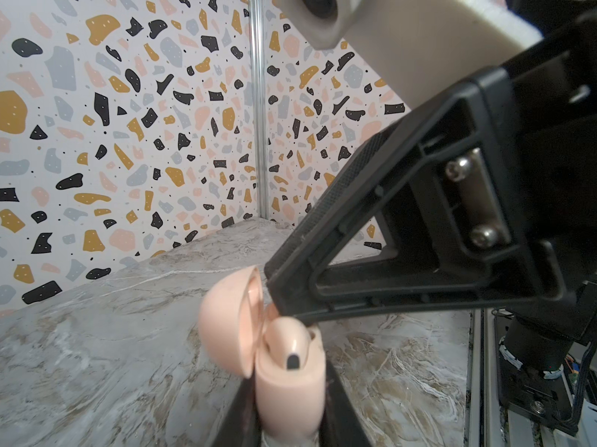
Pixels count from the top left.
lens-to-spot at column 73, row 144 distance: 50.6 cm.
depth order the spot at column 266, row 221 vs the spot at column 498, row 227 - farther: The spot at column 266, row 221.
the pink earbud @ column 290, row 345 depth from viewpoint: 6.9 cm.
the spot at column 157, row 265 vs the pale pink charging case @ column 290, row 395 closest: The pale pink charging case @ column 290, row 395.
